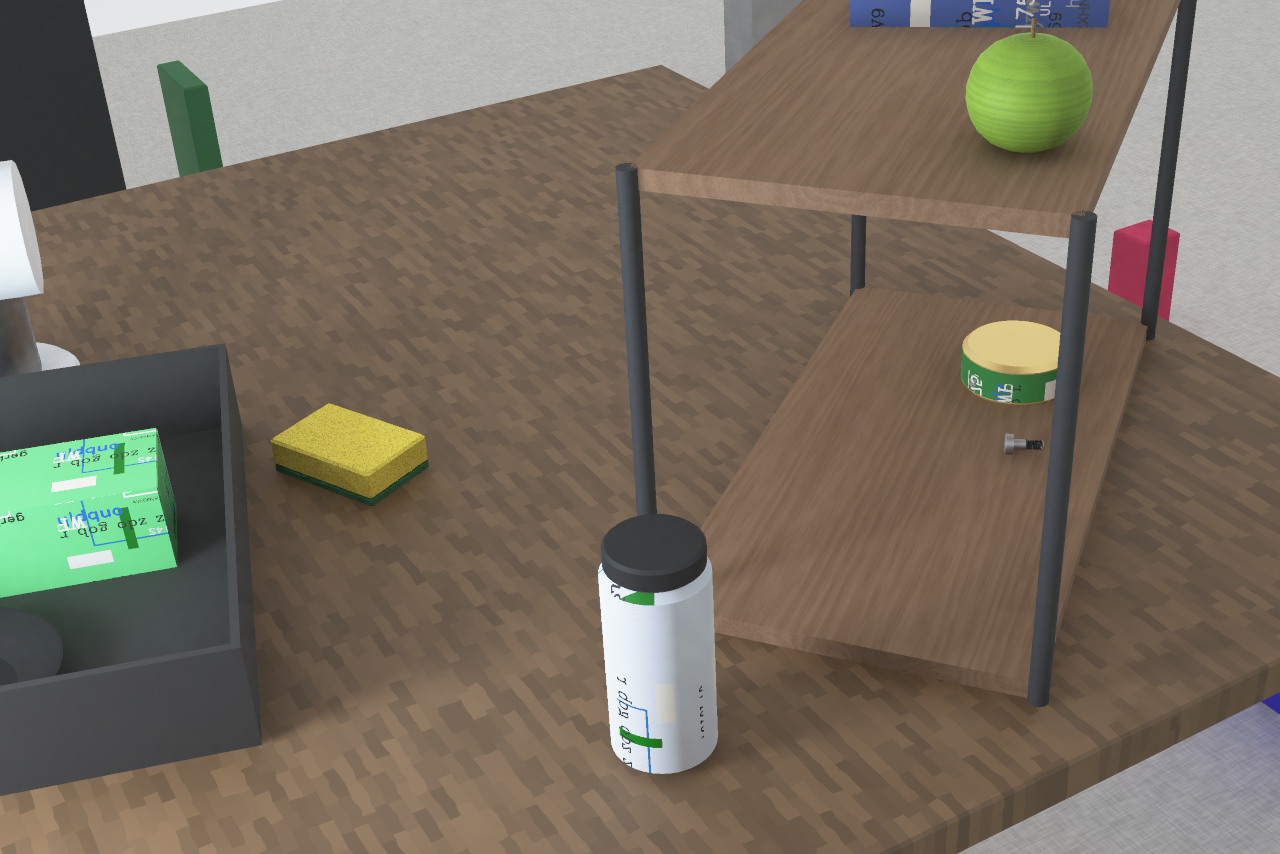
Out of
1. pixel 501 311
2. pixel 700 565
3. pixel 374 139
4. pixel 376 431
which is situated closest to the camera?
pixel 700 565

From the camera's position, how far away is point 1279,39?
181.23 inches

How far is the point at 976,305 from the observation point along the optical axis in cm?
141.4

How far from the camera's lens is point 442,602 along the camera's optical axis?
110.5 cm

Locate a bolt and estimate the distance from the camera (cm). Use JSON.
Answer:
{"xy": [1020, 444], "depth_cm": 119.8}

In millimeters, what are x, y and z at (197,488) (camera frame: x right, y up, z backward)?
(-336, -47, -1241)

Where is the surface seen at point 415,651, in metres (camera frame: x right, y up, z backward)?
(-0.146, -0.146, -1.061)

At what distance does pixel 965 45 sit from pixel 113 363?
68.4 cm

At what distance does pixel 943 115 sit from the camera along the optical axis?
0.960 m

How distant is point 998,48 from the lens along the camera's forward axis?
0.880 meters

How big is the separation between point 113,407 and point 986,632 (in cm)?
69.9

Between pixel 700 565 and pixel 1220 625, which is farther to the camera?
pixel 1220 625

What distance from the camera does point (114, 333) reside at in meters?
1.481

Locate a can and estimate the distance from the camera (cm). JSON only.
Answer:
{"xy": [1011, 362], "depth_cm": 125.2}

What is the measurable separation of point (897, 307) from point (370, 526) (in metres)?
0.510

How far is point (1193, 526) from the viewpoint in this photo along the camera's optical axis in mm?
1137

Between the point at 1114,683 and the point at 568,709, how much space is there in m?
0.335

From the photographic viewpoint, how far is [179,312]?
4.961 ft

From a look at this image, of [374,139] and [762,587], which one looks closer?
[762,587]
